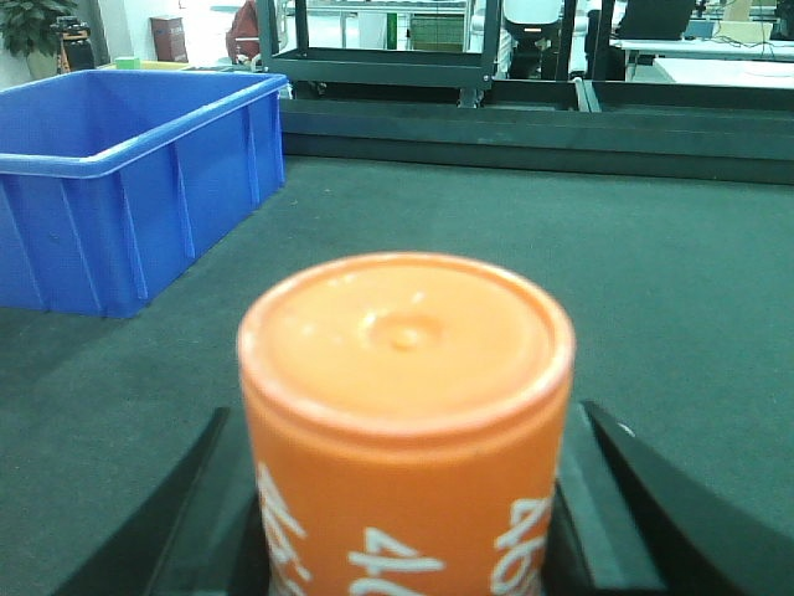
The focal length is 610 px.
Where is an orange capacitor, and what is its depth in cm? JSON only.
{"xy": [406, 411], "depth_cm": 7.1}
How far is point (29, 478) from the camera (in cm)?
43.6
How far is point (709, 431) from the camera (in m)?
0.47
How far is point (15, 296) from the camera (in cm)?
63.5
